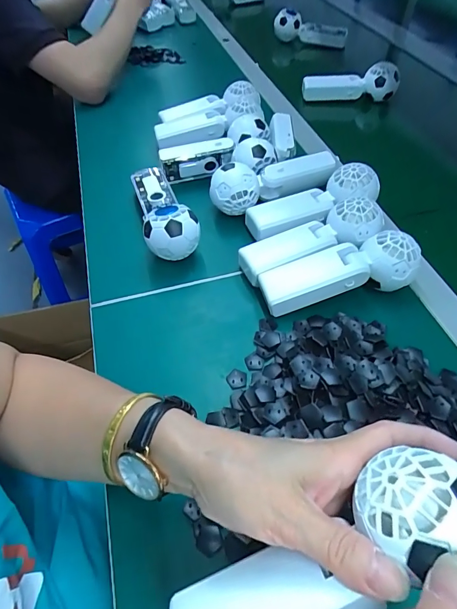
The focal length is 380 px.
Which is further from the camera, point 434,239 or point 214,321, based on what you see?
point 434,239

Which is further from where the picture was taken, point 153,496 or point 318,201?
point 318,201

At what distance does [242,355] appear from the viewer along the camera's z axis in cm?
36.8

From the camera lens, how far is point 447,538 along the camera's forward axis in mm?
162

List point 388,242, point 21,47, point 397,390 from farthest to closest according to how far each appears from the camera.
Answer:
point 21,47
point 388,242
point 397,390

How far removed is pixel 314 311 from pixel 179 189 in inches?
11.32

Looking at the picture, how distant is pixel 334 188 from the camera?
1.541 feet

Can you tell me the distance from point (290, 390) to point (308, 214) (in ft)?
0.765

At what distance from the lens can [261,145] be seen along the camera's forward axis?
49.6 cm

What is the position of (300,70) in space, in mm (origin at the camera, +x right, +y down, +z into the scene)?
(183, -595, 954)

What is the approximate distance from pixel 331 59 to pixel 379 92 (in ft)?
1.135

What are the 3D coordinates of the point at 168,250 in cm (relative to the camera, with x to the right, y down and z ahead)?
(-6.7, -6.0, 41.7)

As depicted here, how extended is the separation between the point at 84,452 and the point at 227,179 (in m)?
0.343

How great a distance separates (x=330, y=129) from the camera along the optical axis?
2.645 feet

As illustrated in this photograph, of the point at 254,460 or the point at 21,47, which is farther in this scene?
the point at 21,47

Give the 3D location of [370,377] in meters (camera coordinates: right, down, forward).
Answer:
(0.123, 0.063, 0.325)

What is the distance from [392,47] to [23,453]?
2001 millimetres

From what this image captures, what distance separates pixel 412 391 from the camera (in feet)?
1.052

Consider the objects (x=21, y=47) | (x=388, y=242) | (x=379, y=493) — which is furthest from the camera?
(x=21, y=47)

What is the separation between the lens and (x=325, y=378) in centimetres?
32.2

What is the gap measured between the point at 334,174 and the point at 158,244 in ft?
0.780

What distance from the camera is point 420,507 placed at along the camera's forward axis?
0.556 feet

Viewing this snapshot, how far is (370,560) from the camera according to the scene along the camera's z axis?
170mm
